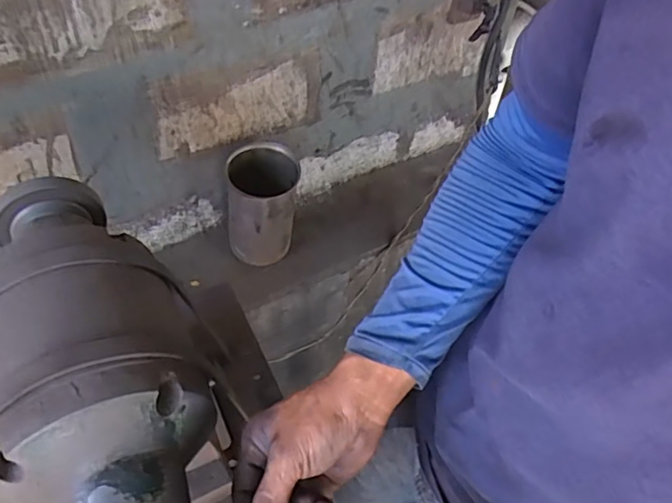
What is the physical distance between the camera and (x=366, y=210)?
1.182 meters

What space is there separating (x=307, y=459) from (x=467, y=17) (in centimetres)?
93.5

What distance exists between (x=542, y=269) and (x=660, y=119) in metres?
0.118

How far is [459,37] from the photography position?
1.116 meters

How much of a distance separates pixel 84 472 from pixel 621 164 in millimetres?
359

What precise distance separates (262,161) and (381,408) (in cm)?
65.4

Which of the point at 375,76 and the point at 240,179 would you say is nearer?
the point at 240,179

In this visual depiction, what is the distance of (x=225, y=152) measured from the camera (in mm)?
987

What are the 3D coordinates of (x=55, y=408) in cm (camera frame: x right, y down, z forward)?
(-17.6, 9.9, 34.3)

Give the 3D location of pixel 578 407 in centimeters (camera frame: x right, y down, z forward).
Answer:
(12.8, 8.2, 28.7)

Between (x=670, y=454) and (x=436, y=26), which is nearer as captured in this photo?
(x=670, y=454)

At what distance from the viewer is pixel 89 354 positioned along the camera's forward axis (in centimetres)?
36.1

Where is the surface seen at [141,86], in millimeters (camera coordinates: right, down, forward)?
(-289, -245, 809)

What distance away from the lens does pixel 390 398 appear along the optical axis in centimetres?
40.4

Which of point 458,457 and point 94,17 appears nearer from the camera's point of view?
point 458,457

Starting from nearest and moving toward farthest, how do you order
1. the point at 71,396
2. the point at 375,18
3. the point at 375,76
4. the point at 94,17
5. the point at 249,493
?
the point at 71,396 < the point at 249,493 < the point at 94,17 < the point at 375,18 < the point at 375,76

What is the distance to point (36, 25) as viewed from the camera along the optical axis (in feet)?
2.221

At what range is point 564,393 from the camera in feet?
0.962

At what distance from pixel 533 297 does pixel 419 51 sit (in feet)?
2.793

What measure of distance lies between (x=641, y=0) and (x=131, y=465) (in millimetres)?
383

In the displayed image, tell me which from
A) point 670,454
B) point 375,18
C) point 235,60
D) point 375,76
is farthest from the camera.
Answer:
point 375,76

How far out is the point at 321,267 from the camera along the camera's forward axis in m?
1.083

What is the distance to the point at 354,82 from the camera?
1.035 metres
